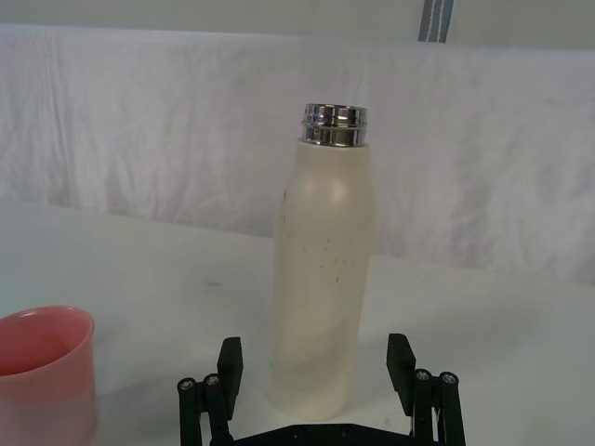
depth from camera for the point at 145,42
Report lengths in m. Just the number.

0.599

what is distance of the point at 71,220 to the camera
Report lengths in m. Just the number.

0.617

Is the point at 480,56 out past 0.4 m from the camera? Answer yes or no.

Yes.

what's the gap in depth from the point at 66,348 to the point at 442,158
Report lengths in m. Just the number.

0.303

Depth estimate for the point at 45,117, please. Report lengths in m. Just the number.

0.686

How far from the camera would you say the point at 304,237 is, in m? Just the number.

0.206

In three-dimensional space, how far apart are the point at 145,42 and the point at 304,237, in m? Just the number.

0.565

